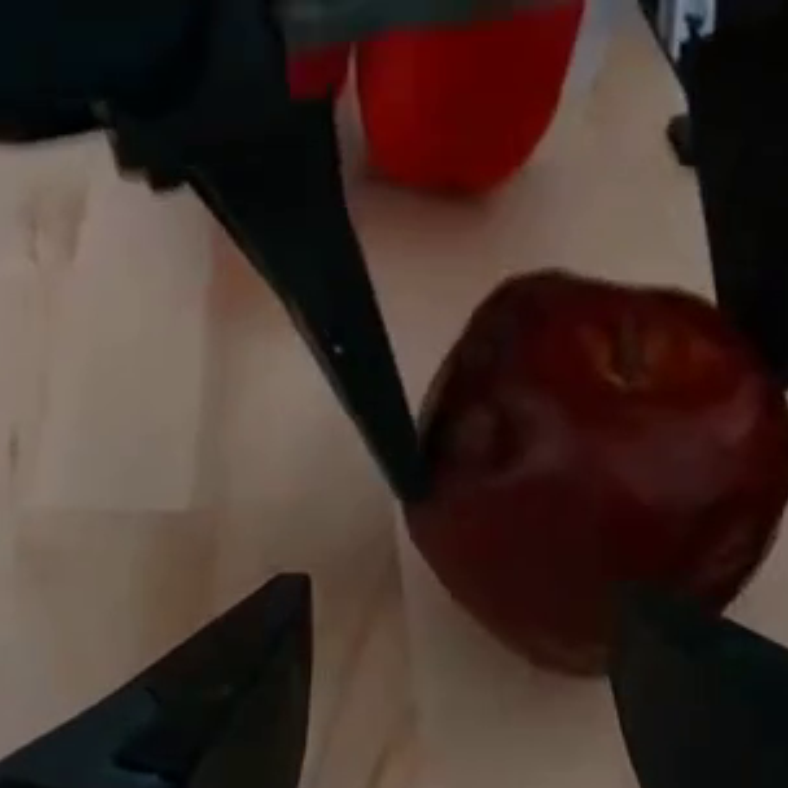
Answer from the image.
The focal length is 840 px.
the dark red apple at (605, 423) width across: 0.067 m
